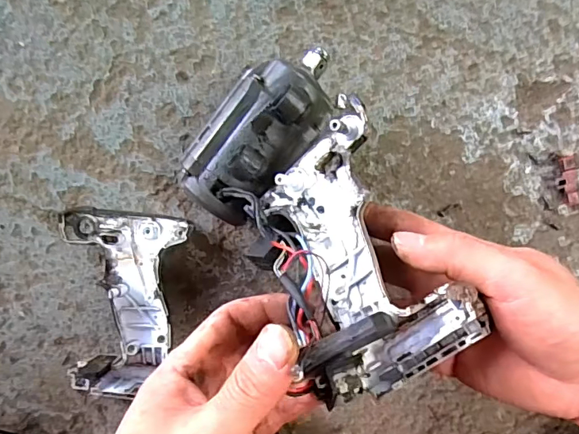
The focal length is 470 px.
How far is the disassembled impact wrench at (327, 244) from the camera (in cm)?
28.5
